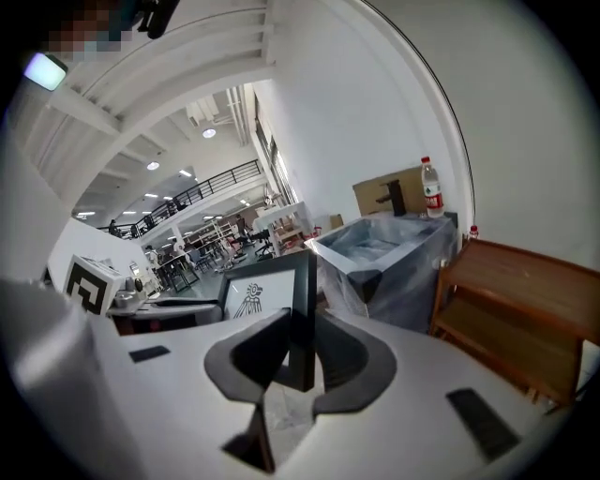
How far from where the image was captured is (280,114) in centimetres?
163.7

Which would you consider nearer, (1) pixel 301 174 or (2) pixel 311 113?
(2) pixel 311 113

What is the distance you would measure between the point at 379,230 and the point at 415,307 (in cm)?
44.6

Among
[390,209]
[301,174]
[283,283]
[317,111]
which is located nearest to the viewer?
[283,283]

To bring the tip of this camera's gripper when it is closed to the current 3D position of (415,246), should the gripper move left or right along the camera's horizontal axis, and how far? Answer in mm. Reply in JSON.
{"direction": "right", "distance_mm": 324}

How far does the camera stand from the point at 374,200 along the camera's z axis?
2.791ft

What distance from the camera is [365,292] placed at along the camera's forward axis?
0.297m

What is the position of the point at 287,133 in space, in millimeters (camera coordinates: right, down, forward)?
(-220, -1524, 1757)

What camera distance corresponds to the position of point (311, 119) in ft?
3.563

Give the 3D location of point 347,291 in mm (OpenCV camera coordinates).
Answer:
(134, 155, 399)

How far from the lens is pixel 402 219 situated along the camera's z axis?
55.2cm

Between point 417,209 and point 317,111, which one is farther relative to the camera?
point 317,111

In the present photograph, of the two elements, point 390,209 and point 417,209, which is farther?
point 390,209

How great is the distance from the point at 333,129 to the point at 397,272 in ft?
3.625

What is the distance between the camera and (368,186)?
0.849 metres

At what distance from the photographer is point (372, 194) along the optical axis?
0.845m

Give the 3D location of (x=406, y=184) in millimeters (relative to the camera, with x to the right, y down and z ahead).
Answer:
(495, -263, 562)

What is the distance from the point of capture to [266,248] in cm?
319.3

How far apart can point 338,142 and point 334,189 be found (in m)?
0.470

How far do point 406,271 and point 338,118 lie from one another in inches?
41.36

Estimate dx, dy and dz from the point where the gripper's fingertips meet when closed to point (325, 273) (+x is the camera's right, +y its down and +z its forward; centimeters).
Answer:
(10.4, 9.0, 47.3)

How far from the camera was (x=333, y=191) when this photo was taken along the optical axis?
1.362 meters

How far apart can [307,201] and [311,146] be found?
98.6 centimetres

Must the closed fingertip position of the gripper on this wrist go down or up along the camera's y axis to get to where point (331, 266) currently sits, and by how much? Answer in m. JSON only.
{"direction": "down", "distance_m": 0.039}

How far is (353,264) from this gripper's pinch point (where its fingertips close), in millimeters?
315

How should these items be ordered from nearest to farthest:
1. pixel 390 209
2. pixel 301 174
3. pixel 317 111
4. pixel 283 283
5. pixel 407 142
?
1. pixel 283 283
2. pixel 407 142
3. pixel 390 209
4. pixel 317 111
5. pixel 301 174
